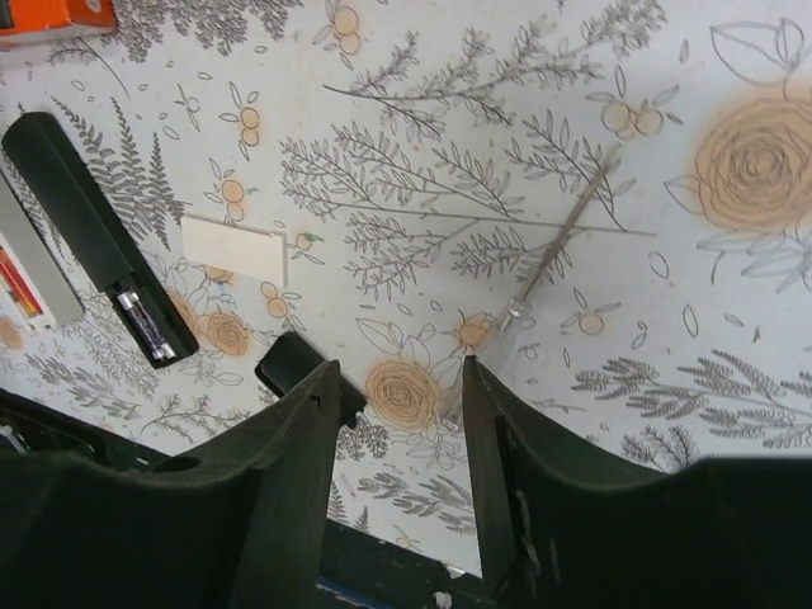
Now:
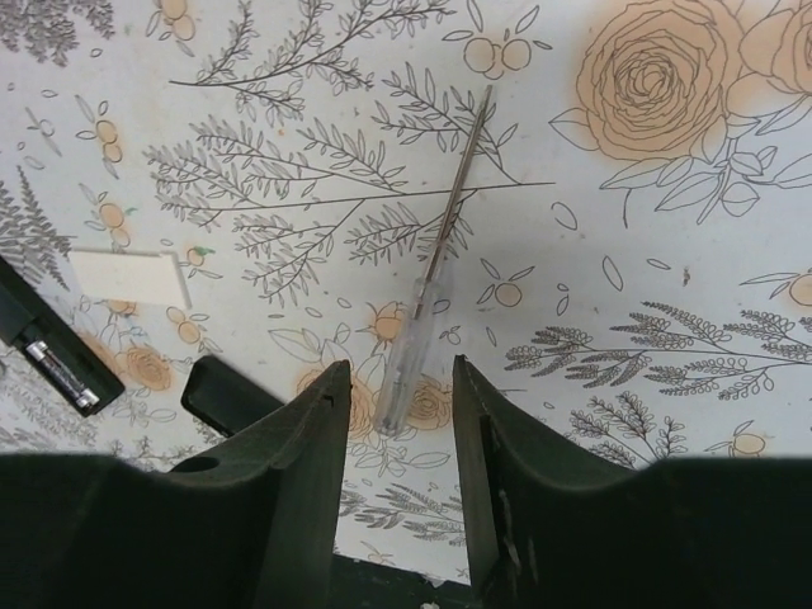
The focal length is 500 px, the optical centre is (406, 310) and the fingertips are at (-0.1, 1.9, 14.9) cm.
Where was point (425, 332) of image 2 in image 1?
[507, 344]
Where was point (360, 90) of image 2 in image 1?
[500, 126]
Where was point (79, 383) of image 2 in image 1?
[159, 337]
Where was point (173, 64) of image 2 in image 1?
[331, 71]
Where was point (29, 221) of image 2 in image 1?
[150, 183]
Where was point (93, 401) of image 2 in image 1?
[168, 355]
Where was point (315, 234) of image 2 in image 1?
[424, 240]
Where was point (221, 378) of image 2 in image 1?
[298, 354]
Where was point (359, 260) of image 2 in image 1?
[460, 271]
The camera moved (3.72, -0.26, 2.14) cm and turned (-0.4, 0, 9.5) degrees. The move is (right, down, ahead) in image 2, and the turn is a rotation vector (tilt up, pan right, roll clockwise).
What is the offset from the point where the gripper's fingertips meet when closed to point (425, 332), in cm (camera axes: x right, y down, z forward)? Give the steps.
Match in image 1: (507, 344)
Lens distortion: small
Corrected for the turn = (507, 344) rotated by (0.4, 0, -9.5) degrees = (511, 323)
Parallax in x = 511 - 425 = 86 px
Pixels from centre = 511 - 406 = 105 px
Depth = (focal length * move right - pixels from centre * move ahead) / parallax = (500 * 3.72 - 105 * 2.14) / 86 = (1860 - 224.7) / 86 = 1635.3 / 86 = 19.0 cm
Right of the camera = (x - centre x) * depth / focal length = (425 - 406) * 19.0 / 500 = 0.7 cm
Down from the camera = (y - centre y) * depth / focal length = (332 - 310) * 19.0 / 500 = 0.8 cm
From the fingertips = (right, down, depth) - fingertips = (0.7, 0.8, 19.0) - (-0.1, 1.9, 14.9) = (0.8, -1.1, 4.1) cm
Between the fingers? no
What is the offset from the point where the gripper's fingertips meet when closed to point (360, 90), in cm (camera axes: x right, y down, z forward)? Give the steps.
Match in image 1: (500, 126)
Lens distortion: small
Corrected for the turn = (500, 126) rotated by (0.4, 0, -9.5) degrees = (468, 109)
Parallax in x = 468 - 360 = 108 px
Pixels from centre = 468 - 406 = 62 px
Depth = (focal length * move right - pixels from centre * move ahead) / parallax = (500 * 3.72 - 62 * 2.14) / 108 = (1860 - 132.68) / 108 = 1727.32 / 108 = 16.0 cm
Right of the camera = (x - centre x) * depth / focal length = (360 - 406) * 16.0 / 500 = -1.5 cm
Down from the camera = (y - centre y) * depth / focal length = (90 - 310) * 16.0 / 500 = -7.0 cm
From the fingertips = (right, down, depth) - fingertips = (-1.5, -7.0, 16.0) - (-0.1, 1.9, 14.9) = (-1.4, -8.9, 1.1) cm
Between the fingers? no
